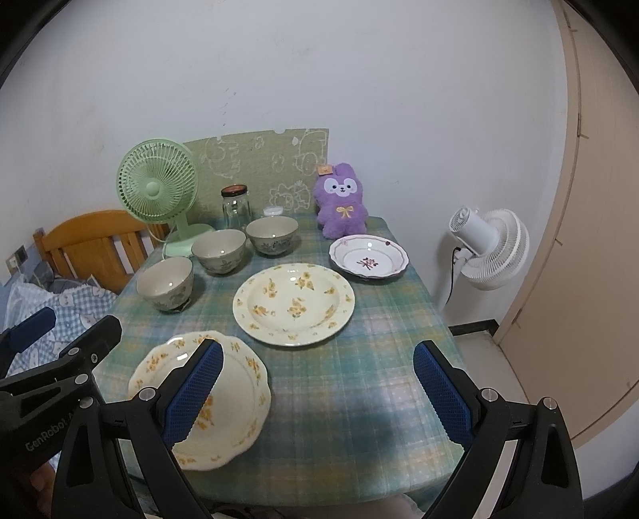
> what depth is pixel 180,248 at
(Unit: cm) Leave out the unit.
59.8
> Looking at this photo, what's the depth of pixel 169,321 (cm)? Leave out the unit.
40.5
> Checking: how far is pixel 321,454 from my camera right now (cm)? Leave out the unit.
23.4
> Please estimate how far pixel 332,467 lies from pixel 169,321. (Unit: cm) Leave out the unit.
37.9
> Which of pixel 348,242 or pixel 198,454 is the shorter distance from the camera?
pixel 198,454
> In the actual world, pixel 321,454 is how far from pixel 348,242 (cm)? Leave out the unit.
46.1
